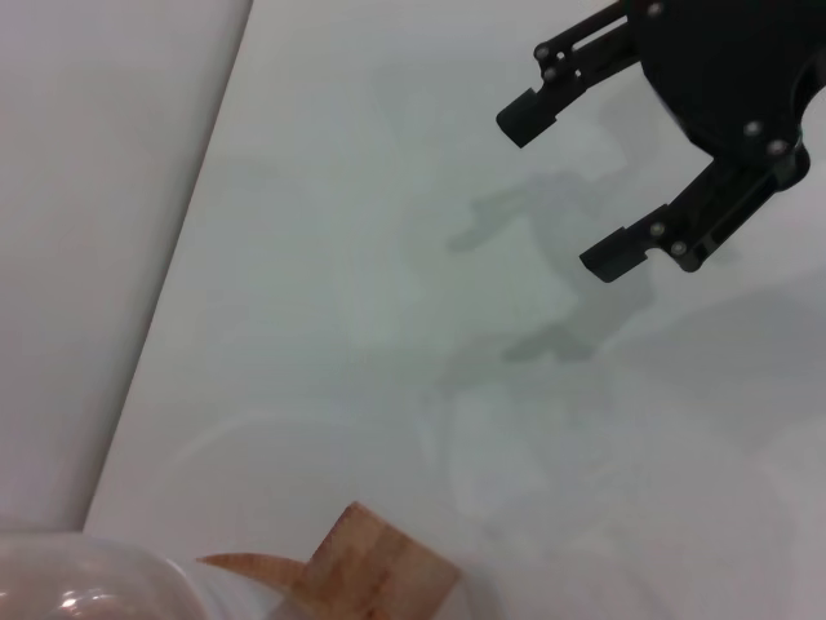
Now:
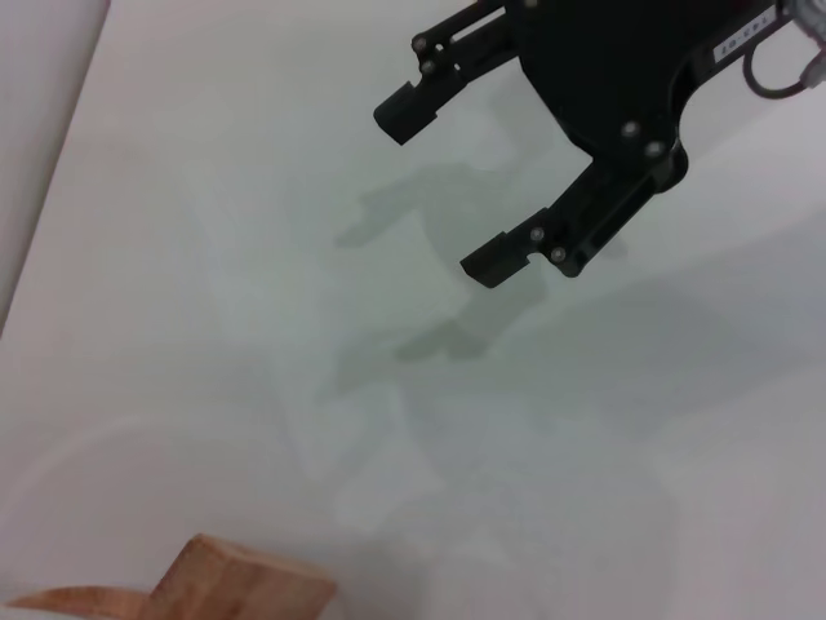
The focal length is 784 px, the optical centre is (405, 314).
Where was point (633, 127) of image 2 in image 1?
[755, 126]
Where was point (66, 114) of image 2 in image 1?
[199, 127]
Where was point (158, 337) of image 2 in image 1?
[277, 332]
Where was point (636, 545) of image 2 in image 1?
[745, 551]
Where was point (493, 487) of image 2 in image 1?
[598, 487]
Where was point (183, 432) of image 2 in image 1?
[299, 420]
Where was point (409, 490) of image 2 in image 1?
[514, 485]
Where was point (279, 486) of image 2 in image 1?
[387, 475]
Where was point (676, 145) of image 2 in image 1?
[799, 144]
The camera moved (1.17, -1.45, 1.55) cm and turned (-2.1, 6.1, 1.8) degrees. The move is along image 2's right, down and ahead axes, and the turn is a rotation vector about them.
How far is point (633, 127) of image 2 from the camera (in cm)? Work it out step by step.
In image 1: (755, 126)
Lens distortion: small
Without the rotation = (755, 126) rotated by (2.1, -6.1, -1.8) degrees = (656, 94)
Shift in y = 94 - 127 = -33 px
Pixels from centre = 94 - 314 = -220 px
Depth = (focal length * move down - pixels from centre * move ahead) / shift = (784 * (-1.45) - (-220) * 1.55) / (-33) = (-1136.8 - (-341)) / (-33) = -795.8 / (-33) = 24.1 cm
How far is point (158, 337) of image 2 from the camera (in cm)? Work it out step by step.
In image 1: (277, 332)
Lens distortion: small
Without the rotation = (277, 332) rotated by (2.1, -6.1, -1.8) degrees = (190, 309)
Shift in x = 190 - 158 = 32 px
Pixels from centre = 190 - 405 = -215 px
Depth = (focal length * move right - pixels from centre * move ahead) / shift = (784 * 1.17 - (-215) * 1.55) / 32 = (917.28 - (-333.25)) / 32 = 1250.53 / 32 = 39.1 cm
